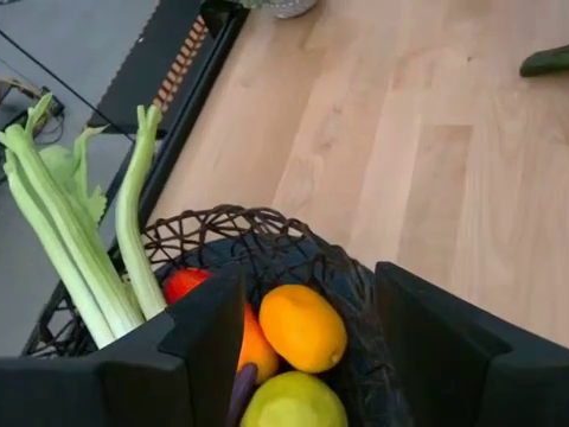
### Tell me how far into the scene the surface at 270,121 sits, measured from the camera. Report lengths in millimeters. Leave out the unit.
488

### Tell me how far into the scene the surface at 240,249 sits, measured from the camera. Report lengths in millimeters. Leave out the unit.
354

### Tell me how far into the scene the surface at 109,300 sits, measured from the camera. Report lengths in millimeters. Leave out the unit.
282

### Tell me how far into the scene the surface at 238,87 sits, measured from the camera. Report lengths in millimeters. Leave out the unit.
541

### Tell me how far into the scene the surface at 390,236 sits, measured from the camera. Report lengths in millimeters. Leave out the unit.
365

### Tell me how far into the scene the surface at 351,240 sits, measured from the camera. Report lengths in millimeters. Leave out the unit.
376

